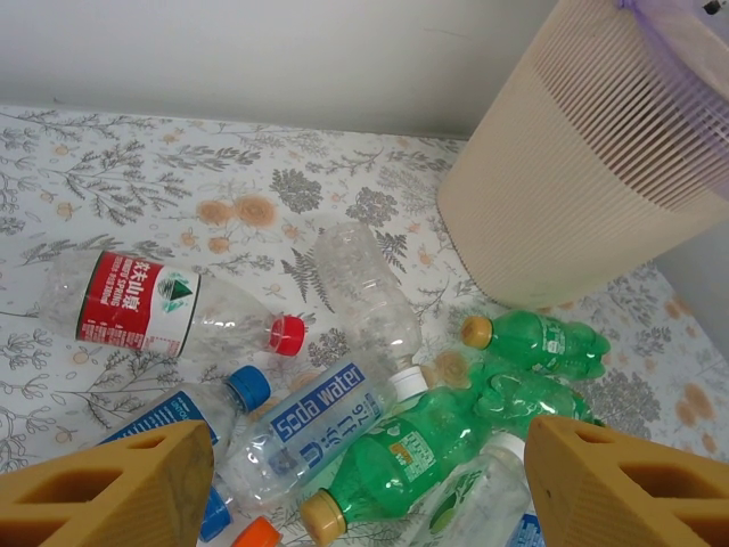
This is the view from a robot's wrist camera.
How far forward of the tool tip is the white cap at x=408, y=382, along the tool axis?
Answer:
around 22.1 centimeters
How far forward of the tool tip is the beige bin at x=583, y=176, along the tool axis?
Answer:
around 30.4 centimeters
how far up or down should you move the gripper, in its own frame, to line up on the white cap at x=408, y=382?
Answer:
16.3 centimeters down
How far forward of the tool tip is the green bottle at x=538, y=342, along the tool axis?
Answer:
around 29.0 centimeters
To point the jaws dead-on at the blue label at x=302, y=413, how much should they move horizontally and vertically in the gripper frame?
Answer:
4.2 centimeters left and 14.1 centimeters down
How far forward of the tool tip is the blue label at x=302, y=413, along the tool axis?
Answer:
around 16.1 centimeters
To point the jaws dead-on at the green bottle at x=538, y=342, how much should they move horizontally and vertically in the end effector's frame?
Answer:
16.5 centimeters right and 17.0 centimeters down
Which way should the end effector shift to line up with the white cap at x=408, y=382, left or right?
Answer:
right
